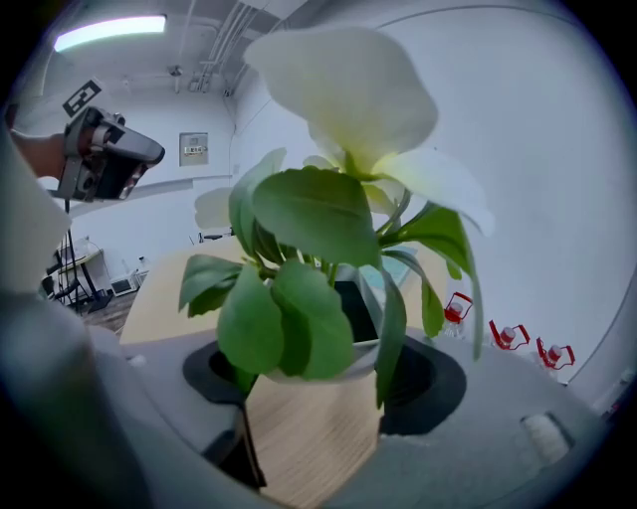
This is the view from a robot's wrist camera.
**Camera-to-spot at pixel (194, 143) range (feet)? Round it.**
Around 5 ft.

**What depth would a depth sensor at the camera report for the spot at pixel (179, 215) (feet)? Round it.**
The spot at pixel (179, 215) sits about 6 ft away.

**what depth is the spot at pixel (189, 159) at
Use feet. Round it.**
Its depth is about 5 ft.

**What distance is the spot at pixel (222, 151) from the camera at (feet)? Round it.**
Roughly 6 ft from the viewpoint.

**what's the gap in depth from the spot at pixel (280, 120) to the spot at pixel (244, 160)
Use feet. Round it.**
Approximately 2 ft.

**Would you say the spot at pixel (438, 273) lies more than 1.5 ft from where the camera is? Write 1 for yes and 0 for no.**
0

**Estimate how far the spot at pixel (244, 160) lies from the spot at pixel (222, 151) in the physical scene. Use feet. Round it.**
My estimate is 2 ft.

